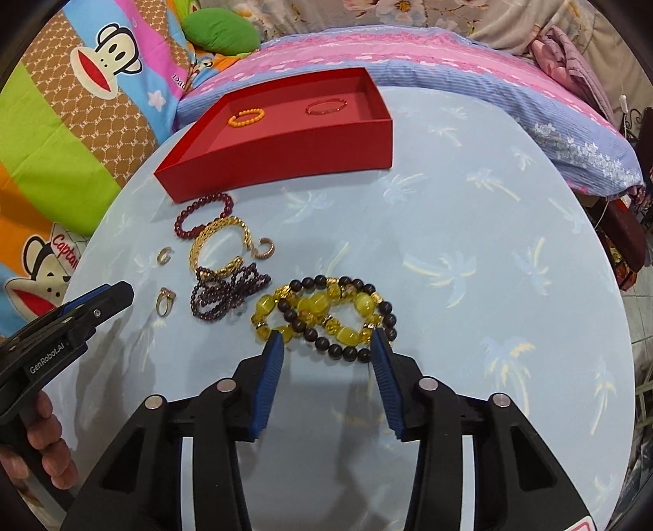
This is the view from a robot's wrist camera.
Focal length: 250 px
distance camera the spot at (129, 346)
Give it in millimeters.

162 millimeters

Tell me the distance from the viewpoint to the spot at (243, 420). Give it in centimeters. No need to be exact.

7 centimeters

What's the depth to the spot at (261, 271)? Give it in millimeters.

178 millimeters

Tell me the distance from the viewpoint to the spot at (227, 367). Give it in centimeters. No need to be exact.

15 centimeters

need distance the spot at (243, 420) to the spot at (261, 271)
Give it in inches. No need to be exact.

5 inches

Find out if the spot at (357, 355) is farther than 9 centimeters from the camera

yes

